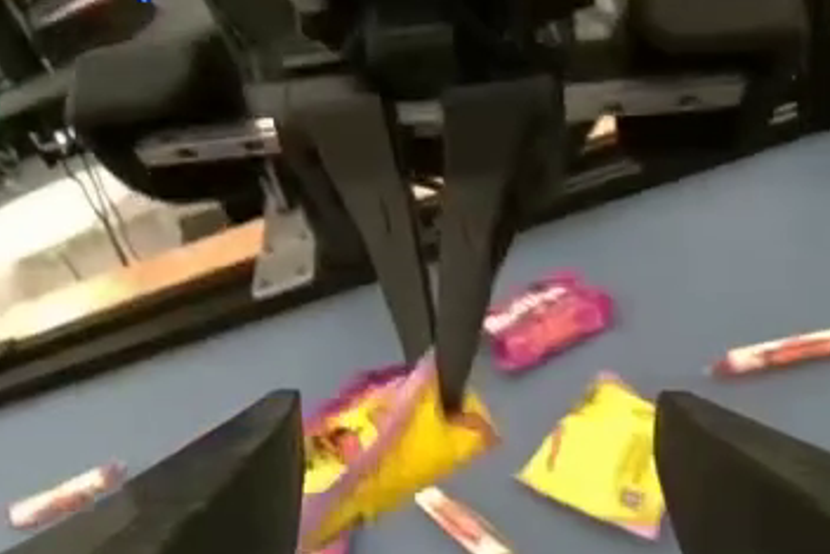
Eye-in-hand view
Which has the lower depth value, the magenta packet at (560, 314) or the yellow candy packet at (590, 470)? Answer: The yellow candy packet.
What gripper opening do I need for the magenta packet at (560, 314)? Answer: 7.7 centimeters.
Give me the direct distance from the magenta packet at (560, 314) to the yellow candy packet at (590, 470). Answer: 13.2 centimeters.
